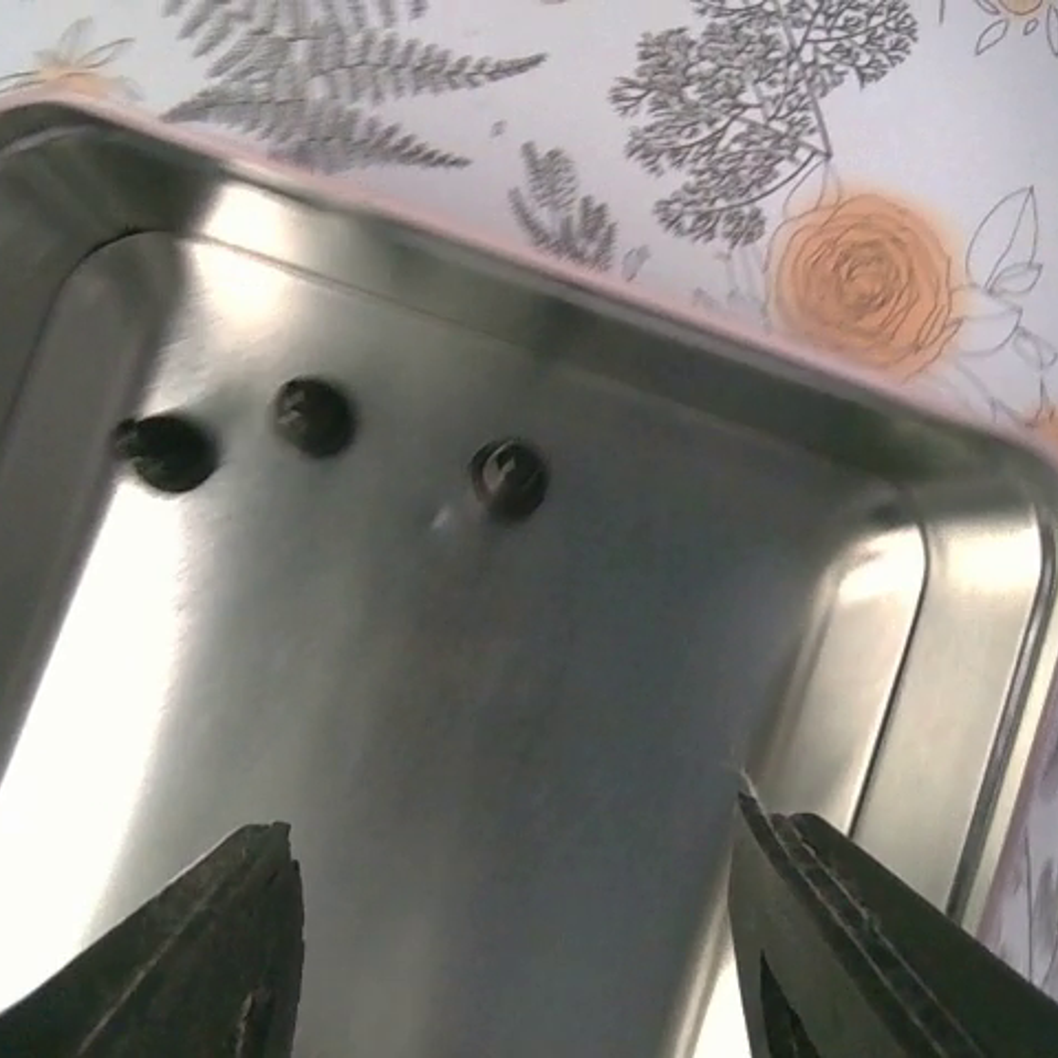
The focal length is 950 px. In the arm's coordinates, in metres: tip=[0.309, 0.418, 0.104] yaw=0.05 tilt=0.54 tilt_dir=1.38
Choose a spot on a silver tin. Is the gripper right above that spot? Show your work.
Silver tin: pixel (924, 662)
Spot straight below the gripper: (478, 750)
Gap right in the picture ≈ 0.087 m
Gap up in the picture ≈ 0.017 m
Picture right, in the arm's axes = (cos(yaw), sin(yaw)) = (cos(0.05), sin(0.05)) = (0.999, 0.050)
Picture up, in the arm's axes = (-sin(yaw), cos(yaw)) = (-0.050, 0.999)
Move = gap right × picture right + gap up × picture up = 0.087 × (0.999, 0.050) + 0.017 × (-0.050, 0.999) = (0.086, 0.021) m
New position = tip + move = (0.309, 0.418) + (0.086, 0.021) = (0.395, 0.439) m
Length of the move = √(0.086² + 0.021²) = 0.089 m
Lined up (within 0.02 m)? 0.089 ≥ 0.02, so no
